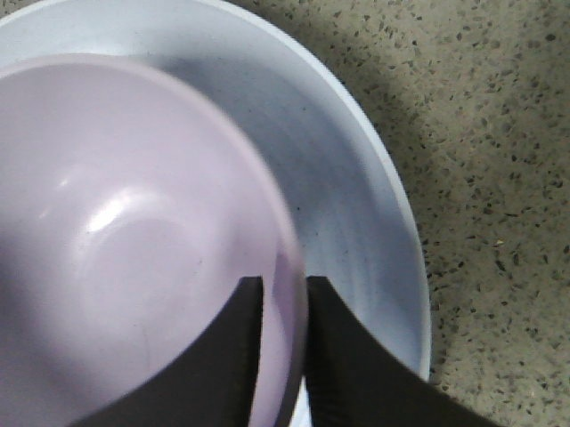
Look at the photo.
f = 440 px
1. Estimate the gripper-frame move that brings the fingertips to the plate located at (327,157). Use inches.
right by 0.6 inches; up by 1.3 inches; forward by 1.4 inches
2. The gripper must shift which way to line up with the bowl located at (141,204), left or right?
left
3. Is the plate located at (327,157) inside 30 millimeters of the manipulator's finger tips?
no
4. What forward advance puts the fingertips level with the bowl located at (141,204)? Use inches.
2.5 inches
